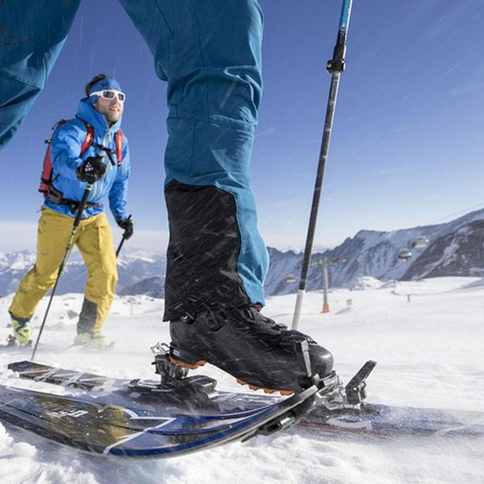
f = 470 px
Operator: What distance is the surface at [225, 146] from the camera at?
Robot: Maybe 102.3 cm.
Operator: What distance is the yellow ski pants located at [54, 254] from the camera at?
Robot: Maybe 277.7 cm.
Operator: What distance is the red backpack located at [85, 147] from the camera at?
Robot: Maybe 278.7 cm.
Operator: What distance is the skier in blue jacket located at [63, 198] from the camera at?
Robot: Maybe 275.8 cm.
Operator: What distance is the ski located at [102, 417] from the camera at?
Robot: Maybe 111.5 cm.
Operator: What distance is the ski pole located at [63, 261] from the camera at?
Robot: Maybe 276.6 cm.
